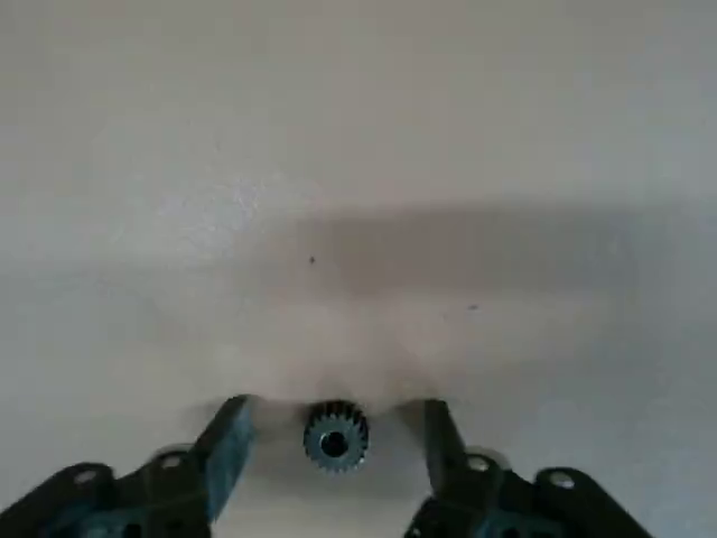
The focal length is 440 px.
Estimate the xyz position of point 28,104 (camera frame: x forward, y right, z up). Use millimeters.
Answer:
(149, -115, 59)

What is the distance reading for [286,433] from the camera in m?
0.156

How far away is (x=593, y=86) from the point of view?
0.143 meters

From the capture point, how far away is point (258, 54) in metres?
0.145

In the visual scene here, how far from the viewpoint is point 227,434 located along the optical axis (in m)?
0.124

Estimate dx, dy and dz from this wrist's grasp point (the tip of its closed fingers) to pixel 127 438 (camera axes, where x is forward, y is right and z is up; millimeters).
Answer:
(2, -77, -9)

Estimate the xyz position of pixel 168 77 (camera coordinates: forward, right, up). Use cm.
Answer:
(14.7, -6.5, 6.7)

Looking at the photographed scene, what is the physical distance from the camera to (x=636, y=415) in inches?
5.95

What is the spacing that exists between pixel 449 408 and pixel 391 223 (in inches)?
2.67

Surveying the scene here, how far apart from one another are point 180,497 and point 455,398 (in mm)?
96

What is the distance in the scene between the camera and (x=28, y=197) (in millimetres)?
151

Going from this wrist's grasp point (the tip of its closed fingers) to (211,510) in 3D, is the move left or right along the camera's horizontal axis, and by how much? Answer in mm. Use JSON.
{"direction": "left", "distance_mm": 29}

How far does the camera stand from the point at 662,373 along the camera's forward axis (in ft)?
0.491

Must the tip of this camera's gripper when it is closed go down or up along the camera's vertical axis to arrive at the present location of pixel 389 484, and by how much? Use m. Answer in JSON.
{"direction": "down", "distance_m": 0.025}

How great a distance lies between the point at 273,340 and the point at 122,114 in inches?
3.68

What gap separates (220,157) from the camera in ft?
0.486

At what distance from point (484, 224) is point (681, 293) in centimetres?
7.2

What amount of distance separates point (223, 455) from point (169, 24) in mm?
140

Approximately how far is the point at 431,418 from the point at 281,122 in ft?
0.352

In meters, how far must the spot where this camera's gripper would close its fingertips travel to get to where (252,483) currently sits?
0.040

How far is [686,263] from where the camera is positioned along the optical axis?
14.6 centimetres

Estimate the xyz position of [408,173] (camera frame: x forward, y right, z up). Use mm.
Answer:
(147, 16, 34)
